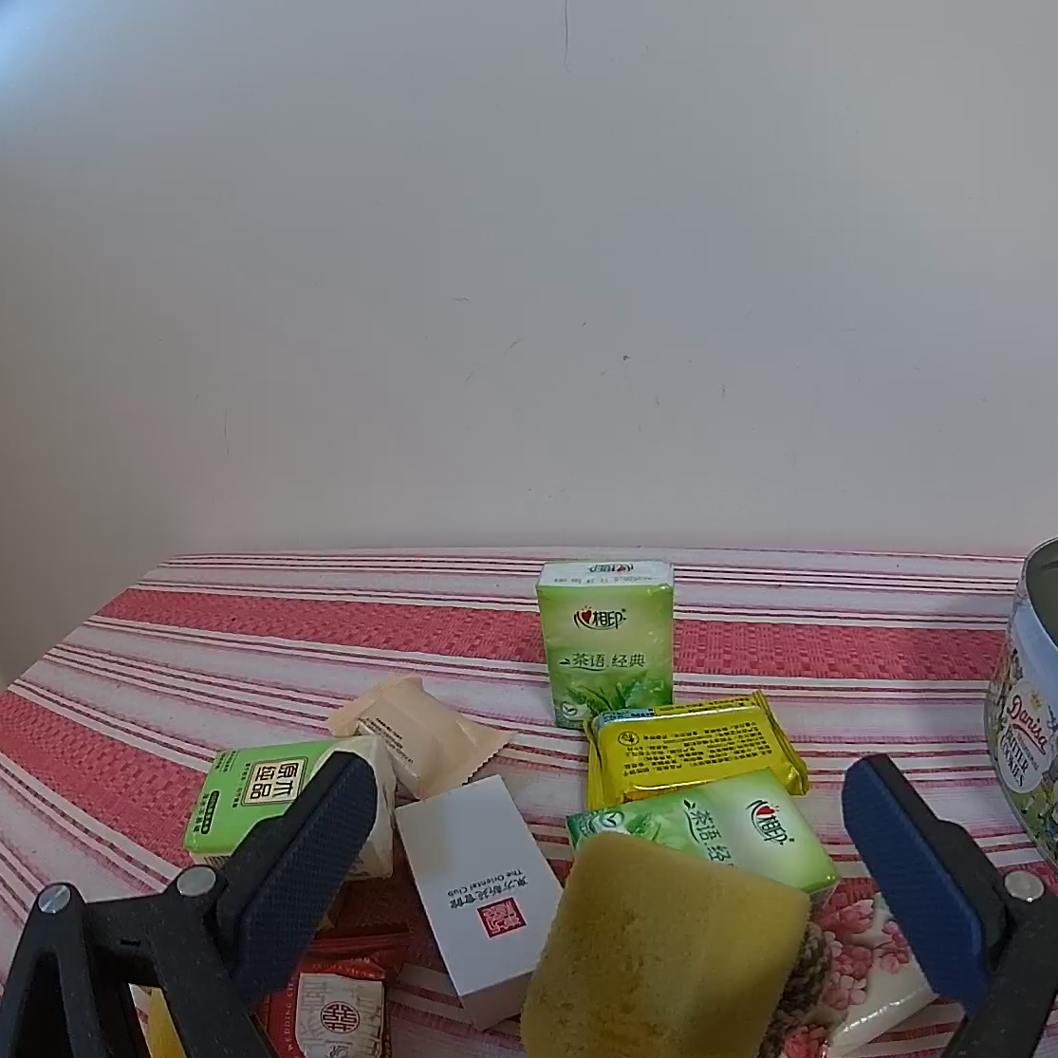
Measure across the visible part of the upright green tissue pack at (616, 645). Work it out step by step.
True size ≈ 5.2 cm
Edges: (542, 646), (672, 645)
Size in pixels = √((672 − 542)² + (646 − 645)²) = 130 px
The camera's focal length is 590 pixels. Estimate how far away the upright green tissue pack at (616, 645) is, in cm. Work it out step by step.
Distance = focal length × true size ÷ size in pixels = 590 × 5.2 ÷ 130 = 23.6 cm
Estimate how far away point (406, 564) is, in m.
0.40
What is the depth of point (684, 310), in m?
0.34
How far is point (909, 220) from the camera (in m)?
0.28
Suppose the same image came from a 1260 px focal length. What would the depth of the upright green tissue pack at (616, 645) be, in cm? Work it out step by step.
Distance = focal length × true size ÷ size in pixels = 1260 × 5.2 ÷ 130 = 50.4 cm
